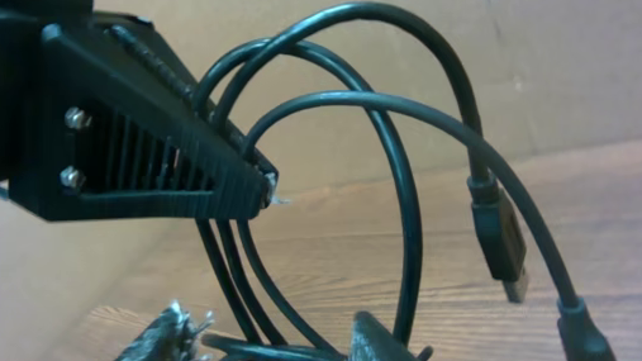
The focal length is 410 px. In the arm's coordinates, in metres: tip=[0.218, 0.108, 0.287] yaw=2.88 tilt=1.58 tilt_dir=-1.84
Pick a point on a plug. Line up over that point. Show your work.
Plug: pixel (503, 240)
Where the gripper would land: below the image
Error right in the image ≈ 0.064 m
Error up in the image ≈ 0.043 m
Image right, in the arm's axes = (cos(yaw), sin(yaw)) = (cos(2.88), sin(2.88)) = (-0.966, 0.259)
Image up, in the arm's axes = (-sin(yaw), cos(yaw)) = (-0.259, -0.966)
Move = error right × image right + error up × image up = 0.064 × (-0.966, 0.259) + 0.043 × (-0.259, -0.966) = (-0.073, -0.025) m
Goal = tip + move = (0.218, 0.108) + (-0.073, -0.025) = (0.145, 0.083) m
Distance to move = √((-0.073)² + (-0.025)²) = 0.077 m
Lined up to begin with (within 0.02 m)? 0.077 ≥ 0.02, so no
